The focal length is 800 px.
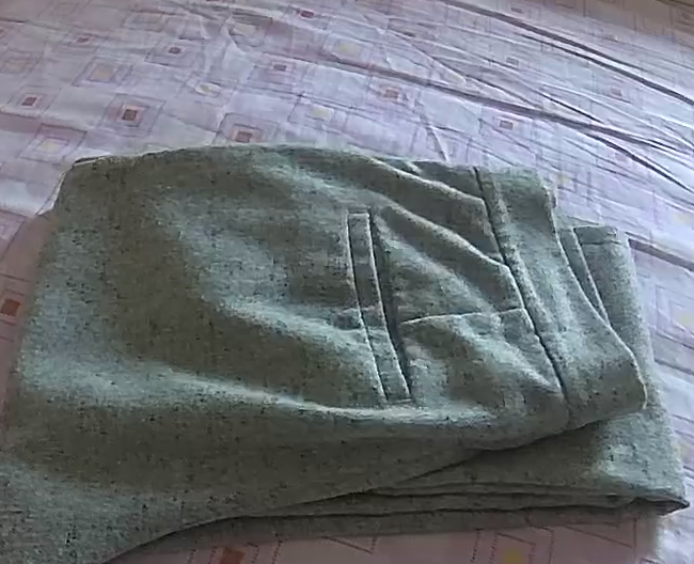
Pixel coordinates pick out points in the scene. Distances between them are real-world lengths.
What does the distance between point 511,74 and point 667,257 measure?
17.4 cm

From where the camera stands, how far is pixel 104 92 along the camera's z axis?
1.729 feet

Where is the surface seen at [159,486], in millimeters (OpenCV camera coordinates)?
(-80, 87, 329)

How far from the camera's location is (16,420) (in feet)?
1.14

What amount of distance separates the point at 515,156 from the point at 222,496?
0.29 metres

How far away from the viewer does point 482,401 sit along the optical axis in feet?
1.12

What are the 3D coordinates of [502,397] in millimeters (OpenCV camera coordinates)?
(68, 48, 341)

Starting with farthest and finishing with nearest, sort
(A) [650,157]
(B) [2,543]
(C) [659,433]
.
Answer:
(A) [650,157], (C) [659,433], (B) [2,543]

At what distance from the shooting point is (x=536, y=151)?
50.5 cm

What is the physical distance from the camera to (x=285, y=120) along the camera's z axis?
51.1 centimetres

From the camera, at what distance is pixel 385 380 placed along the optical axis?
350 millimetres

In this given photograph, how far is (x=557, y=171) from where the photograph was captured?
49.6cm

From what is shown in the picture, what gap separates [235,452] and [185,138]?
23.8 centimetres

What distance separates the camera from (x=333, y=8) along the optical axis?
586 mm

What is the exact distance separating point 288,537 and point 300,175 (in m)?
0.18

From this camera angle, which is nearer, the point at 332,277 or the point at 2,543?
the point at 2,543

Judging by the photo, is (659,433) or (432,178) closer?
(659,433)

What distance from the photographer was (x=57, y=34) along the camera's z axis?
22.38 inches

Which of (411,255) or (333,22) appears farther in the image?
(333,22)

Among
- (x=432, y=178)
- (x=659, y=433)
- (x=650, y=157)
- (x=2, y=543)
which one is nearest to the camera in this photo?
(x=2, y=543)

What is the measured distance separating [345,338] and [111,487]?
0.12 meters

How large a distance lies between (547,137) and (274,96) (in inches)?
7.08

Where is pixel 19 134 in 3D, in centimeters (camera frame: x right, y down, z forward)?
(-21.5, -10.6, 50.4)
